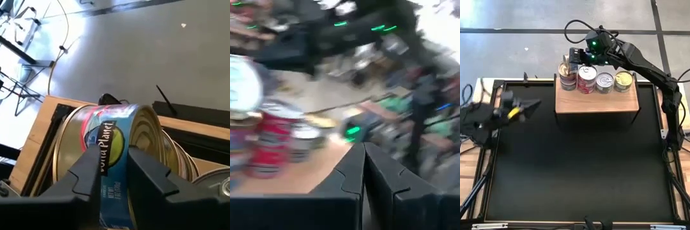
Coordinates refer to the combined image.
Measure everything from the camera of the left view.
Check: the gold lid at pixel (148, 139) lies to the left of the end effector? No.
tcp to the gold lid at pixel (148, 139) along the approach axis, how far
Tell me briefly. The approach-axis offset between the TCP and the gold lid at pixel (148, 139) is 1.4 centimetres.
